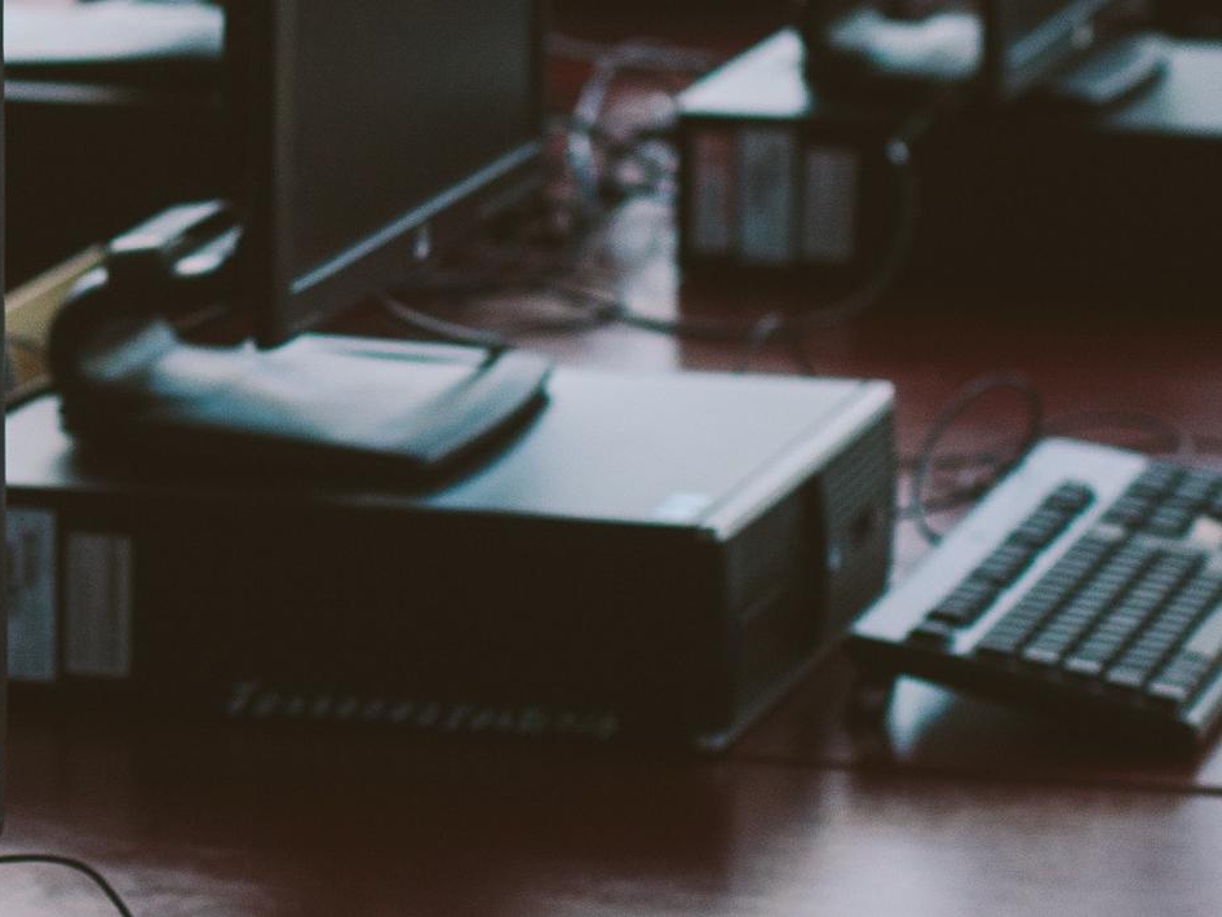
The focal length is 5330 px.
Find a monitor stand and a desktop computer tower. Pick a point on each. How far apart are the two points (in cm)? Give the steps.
Monitor stand: at (270, 384), depth ~ 255.2 cm
Desktop computer tower: at (473, 566), depth ~ 242.3 cm
Difference in the image plane ~ 11.8 cm
Depth difference = 255.2 - 242.3 = 12.9 cm
Straight-line distance = sqrt(difference in the image plane**2 + depth difference**2) = sqrt(11.8**2 + 12.9**2) = 17.5 cm
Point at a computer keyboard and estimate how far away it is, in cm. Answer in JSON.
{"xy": [1114, 590], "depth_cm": 255.2}
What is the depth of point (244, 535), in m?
2.452
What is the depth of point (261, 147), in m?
2.437
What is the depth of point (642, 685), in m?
2.419
